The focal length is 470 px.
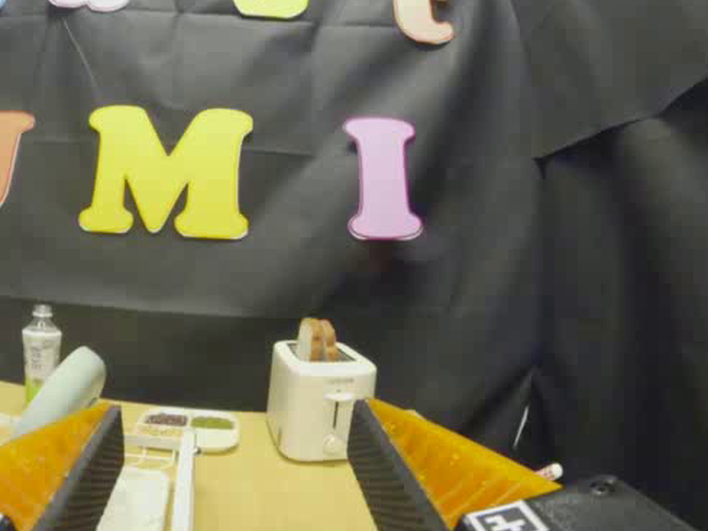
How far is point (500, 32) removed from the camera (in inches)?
42.14

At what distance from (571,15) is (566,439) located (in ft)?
3.430

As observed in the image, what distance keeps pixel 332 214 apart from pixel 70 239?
539 millimetres

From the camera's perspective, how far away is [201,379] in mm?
863

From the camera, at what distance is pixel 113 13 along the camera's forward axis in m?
0.824

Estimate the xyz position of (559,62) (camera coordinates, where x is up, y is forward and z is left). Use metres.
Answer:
(0.516, 0.927, -0.520)

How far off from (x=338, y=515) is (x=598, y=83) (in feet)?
3.168

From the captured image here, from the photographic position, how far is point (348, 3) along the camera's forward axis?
100.5 centimetres

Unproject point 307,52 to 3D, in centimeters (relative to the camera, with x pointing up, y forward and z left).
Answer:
(56.4, 97.8, 8.6)

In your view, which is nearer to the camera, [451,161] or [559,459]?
[559,459]

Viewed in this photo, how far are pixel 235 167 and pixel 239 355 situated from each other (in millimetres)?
435

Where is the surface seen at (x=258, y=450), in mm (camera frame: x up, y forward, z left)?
(-292, 581, 115)

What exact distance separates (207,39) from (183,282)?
629 millimetres

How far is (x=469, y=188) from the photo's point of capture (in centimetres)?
103.8

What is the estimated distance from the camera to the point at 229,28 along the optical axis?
3.003 ft

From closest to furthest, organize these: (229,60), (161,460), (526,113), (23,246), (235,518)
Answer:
(235,518) < (161,460) < (23,246) < (229,60) < (526,113)

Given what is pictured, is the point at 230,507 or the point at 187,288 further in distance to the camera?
the point at 187,288

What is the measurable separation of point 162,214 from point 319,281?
0.349 meters

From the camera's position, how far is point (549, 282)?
1.016 metres

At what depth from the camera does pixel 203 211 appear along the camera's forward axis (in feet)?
2.895

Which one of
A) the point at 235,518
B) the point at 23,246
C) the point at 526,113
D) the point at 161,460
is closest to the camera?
the point at 235,518

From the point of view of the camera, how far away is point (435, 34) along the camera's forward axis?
1044mm

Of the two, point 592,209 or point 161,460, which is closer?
point 161,460
